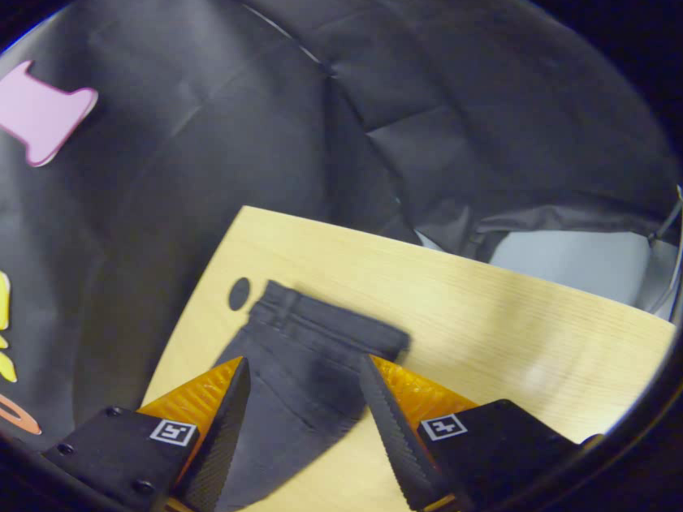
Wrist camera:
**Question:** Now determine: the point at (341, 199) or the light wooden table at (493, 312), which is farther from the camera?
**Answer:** point at (341, 199)

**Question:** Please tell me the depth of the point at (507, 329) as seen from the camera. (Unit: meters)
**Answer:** 0.146

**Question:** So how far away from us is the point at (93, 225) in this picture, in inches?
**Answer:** 11.0

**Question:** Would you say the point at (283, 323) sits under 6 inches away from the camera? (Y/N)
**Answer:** N

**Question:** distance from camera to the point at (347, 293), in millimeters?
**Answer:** 239

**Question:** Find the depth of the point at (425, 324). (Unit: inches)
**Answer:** 7.2

